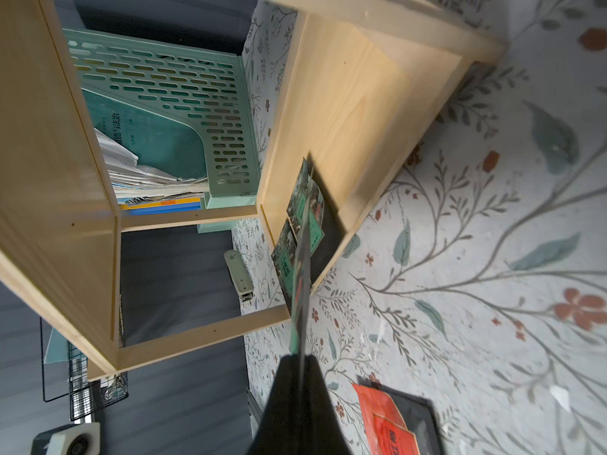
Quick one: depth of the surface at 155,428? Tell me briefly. 652 mm from the camera.
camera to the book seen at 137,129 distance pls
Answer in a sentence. I'd say 383 mm.
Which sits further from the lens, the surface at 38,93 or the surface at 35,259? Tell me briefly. The surface at 38,93, I'd say.
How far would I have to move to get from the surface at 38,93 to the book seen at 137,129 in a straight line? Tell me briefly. Roughly 258 mm in a straight line.
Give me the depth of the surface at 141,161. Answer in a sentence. The depth is 378 mm.
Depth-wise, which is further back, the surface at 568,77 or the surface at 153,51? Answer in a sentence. The surface at 153,51 sits farther back.
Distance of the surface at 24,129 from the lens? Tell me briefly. Estimated at 132 mm.
